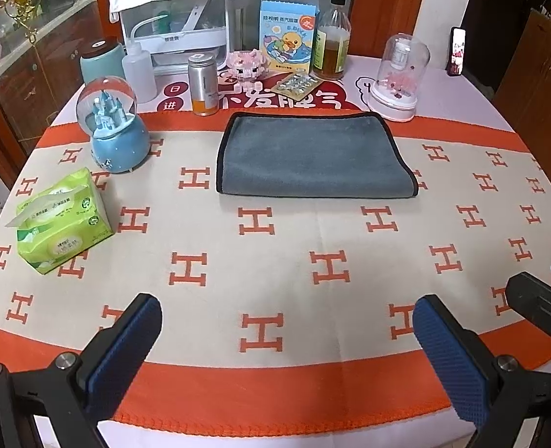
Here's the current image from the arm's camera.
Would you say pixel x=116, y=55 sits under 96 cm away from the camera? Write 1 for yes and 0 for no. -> 1
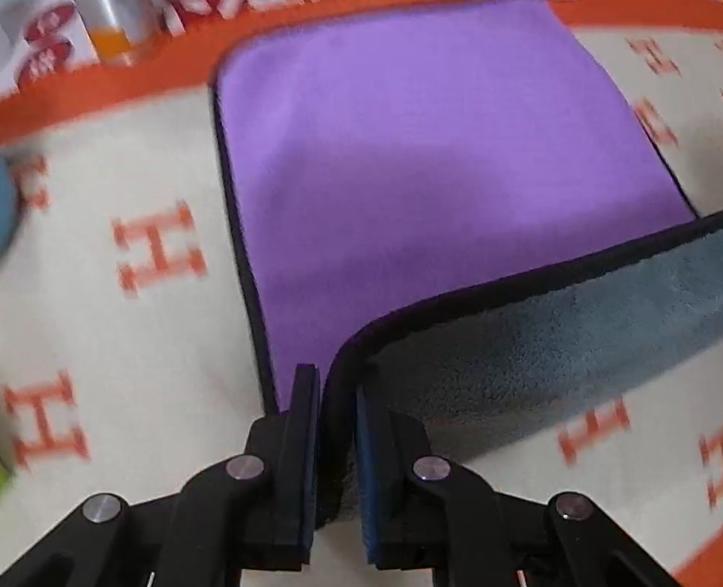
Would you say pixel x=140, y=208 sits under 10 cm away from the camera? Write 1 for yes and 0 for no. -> 0
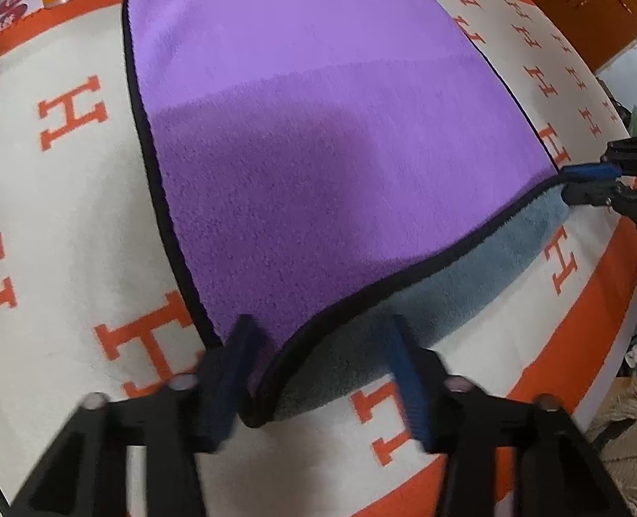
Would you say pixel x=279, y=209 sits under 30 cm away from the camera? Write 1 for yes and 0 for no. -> 1
